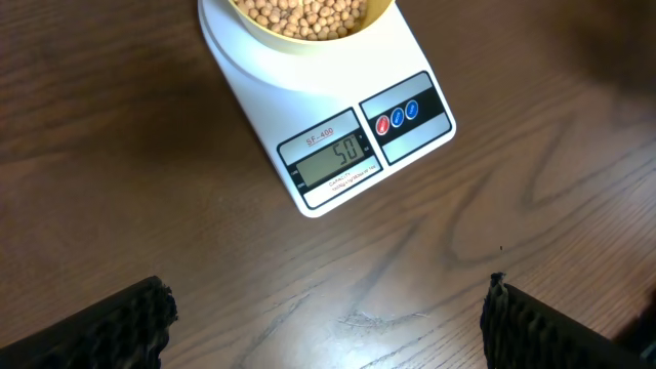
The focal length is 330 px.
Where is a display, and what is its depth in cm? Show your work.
Position in the image: (342, 153)
Endpoints: (301, 175), (358, 144)
Size in the image = sqrt((358 - 301)^2 + (175 - 144)^2) = 65 px
True size: about 5.0 cm
Depth = focal length * true size / size in the image = 330 * 5.0 / 65 = 25.4 cm
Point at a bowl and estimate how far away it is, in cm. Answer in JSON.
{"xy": [290, 45], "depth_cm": 20.1}
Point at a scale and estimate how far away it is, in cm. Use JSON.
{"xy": [346, 111], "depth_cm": 25.5}
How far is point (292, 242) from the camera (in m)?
0.260
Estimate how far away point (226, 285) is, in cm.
24.7
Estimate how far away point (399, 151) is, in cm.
26.7
